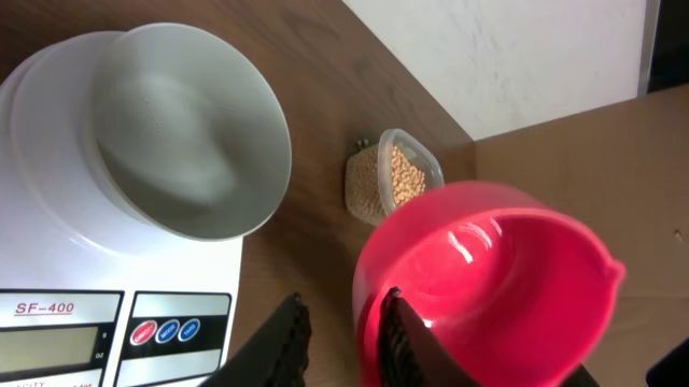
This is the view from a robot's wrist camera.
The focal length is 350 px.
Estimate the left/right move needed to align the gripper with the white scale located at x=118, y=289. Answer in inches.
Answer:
Close to 5.1 inches to the left.
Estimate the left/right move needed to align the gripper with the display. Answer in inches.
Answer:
Close to 5.9 inches to the left.
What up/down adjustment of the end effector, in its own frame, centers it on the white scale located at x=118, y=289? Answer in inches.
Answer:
Go 2.5 inches down.
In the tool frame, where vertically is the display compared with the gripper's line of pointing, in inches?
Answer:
Go 2.8 inches down.
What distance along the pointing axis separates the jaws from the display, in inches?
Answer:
It's 1.9 inches.
